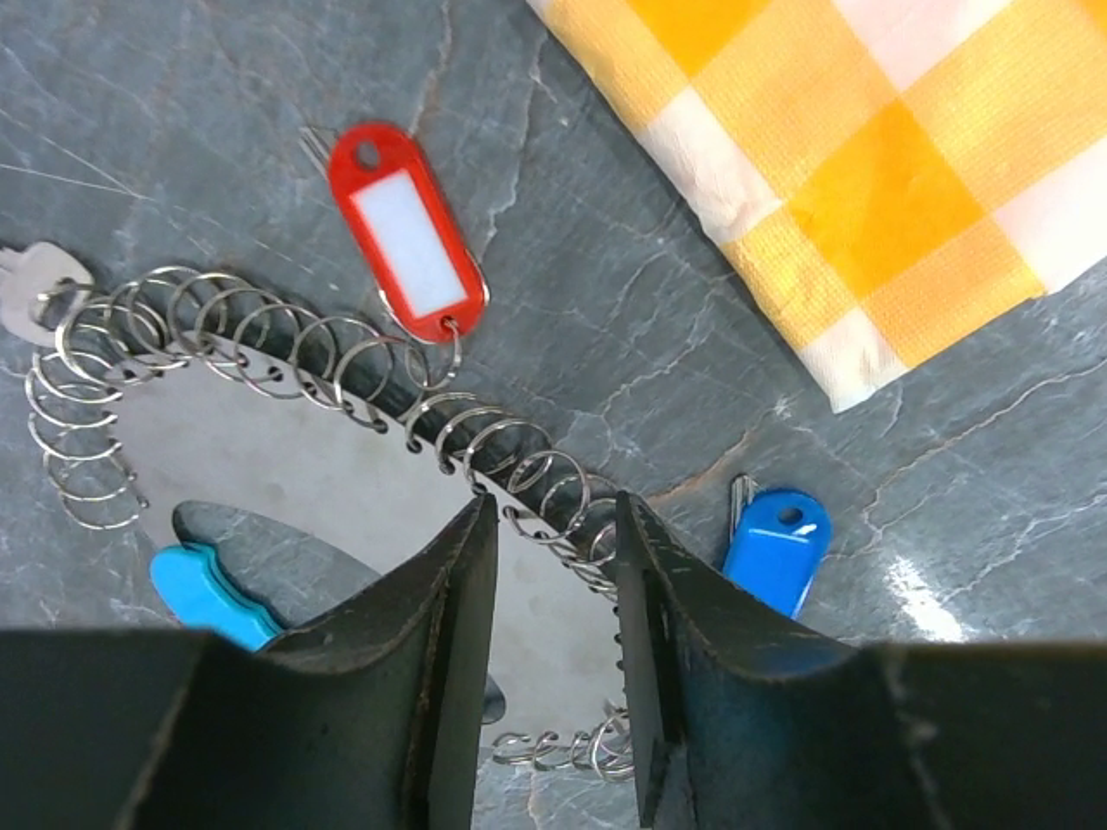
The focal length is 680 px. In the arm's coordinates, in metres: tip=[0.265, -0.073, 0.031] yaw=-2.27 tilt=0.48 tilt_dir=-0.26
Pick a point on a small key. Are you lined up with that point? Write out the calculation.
Small key: at (40, 277)
Spot straight below the gripper: (575, 454)
Error right in the image ≈ -0.138 m
Error up in the image ≈ 0.040 m
Image right, in the arm's axes = (cos(yaw), sin(yaw)) = (cos(-2.27), sin(-2.27)) = (-0.644, -0.765)
Image up, in the arm's axes = (-sin(yaw), cos(yaw)) = (0.765, -0.644)
Move = error right * image right + error up * image up = -0.138 * (-0.644, -0.765) + 0.040 * (0.765, -0.644) = (0.119, 0.080) m
Target = tip + move = (0.265, -0.073) + (0.119, 0.080) = (0.384, 0.007) m
Distance to move = sqrt(0.119^2 + 0.080^2) = 0.143 m
Lined up (within 0.02 m)? 0.143 >= 0.02, so no
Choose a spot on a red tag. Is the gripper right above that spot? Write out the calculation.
Red tag: at (390, 199)
Spot straight below the gripper: (575, 454)
Error right in the image ≈ -0.039 m
Error up in the image ≈ 0.060 m
Image right, in the arm's axes = (cos(yaw), sin(yaw)) = (cos(-2.27), sin(-2.27)) = (-0.644, -0.765)
Image up, in the arm's axes = (-sin(yaw), cos(yaw)) = (0.765, -0.644)
Move = error right * image right + error up * image up = -0.039 * (-0.644, -0.765) + 0.060 * (0.765, -0.644) = (0.071, -0.009) m
Target = tip + move = (0.265, -0.073) + (0.071, -0.009) = (0.336, -0.082) m
Distance to move = sqrt(0.071^2 + (-0.009)^2) = 0.072 m
Lined up (within 0.02 m)? 0.072 >= 0.02, so no
